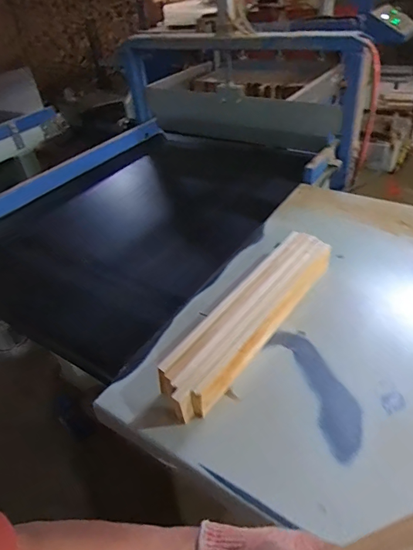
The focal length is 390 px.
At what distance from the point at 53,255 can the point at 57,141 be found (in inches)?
50.34

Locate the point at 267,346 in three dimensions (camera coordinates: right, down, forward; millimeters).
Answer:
(116, 136, 728)

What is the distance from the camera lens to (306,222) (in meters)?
1.044

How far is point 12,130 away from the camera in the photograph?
6.733ft

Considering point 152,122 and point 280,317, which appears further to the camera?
point 152,122

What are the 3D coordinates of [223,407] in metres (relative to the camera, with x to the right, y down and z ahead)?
(0.029, 0.223, 0.648)

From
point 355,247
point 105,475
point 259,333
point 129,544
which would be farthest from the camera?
point 105,475

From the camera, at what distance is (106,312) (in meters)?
0.982

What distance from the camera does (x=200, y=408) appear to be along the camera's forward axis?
0.631m

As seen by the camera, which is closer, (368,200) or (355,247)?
(355,247)

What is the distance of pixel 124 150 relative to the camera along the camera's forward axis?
5.292 ft

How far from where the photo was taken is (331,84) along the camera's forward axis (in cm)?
195.4

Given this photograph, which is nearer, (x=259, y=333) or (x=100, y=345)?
(x=259, y=333)

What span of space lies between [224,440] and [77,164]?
126.2cm

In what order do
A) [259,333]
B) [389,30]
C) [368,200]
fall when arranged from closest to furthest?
[259,333] < [368,200] < [389,30]

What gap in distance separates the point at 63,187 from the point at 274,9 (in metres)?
1.649

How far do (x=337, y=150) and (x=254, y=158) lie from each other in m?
0.288

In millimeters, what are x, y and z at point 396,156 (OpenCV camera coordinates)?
(963, -600, 1959)

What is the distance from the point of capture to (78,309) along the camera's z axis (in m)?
0.973

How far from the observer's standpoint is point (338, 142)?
4.284ft

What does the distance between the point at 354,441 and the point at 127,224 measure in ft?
3.084

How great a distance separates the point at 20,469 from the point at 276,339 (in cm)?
132.2

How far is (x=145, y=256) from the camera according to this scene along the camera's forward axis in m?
0.987
